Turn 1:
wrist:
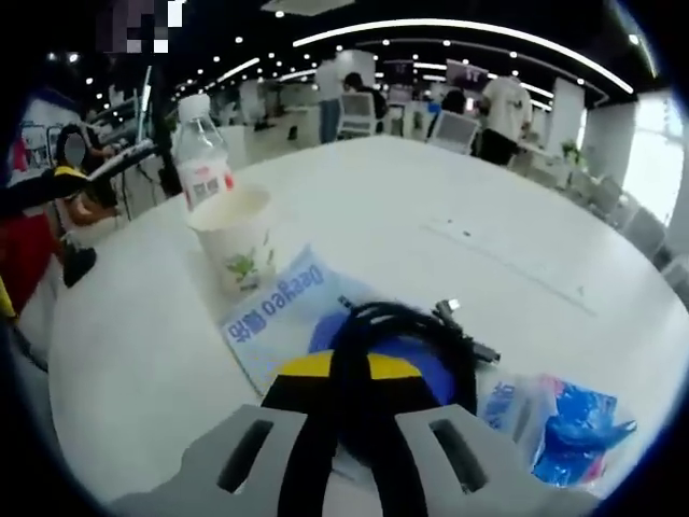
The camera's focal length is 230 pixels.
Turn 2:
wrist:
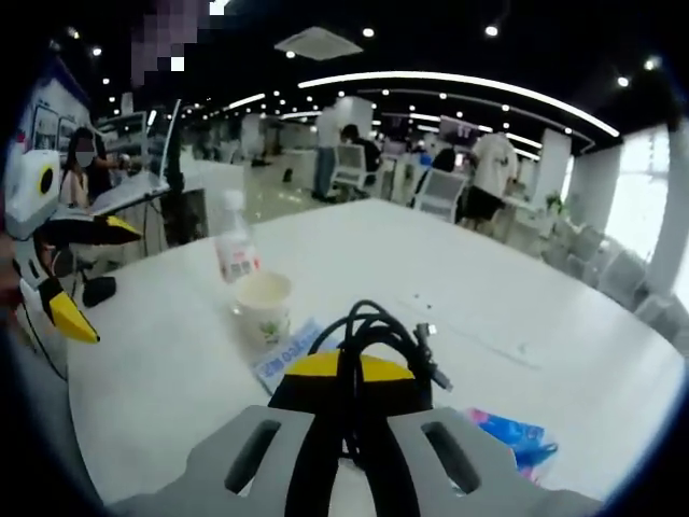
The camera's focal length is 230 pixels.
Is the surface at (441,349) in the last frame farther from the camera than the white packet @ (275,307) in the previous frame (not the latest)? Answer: Yep
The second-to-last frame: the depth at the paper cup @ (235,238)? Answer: 5.6in
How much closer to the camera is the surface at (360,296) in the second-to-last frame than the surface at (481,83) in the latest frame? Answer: 86.0in
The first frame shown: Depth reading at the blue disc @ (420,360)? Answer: 5.5in
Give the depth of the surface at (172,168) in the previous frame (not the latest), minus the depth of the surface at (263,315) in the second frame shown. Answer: 12.6in
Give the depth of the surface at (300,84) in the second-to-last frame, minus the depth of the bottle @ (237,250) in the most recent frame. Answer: 155.7in
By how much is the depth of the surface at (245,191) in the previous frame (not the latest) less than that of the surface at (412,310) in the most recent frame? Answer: 7.3in
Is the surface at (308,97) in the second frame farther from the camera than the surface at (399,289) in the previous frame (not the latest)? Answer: Yep
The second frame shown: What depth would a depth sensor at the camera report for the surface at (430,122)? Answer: 187.3in
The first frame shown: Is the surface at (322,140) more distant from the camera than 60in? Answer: Yep
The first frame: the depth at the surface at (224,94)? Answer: 150.3in
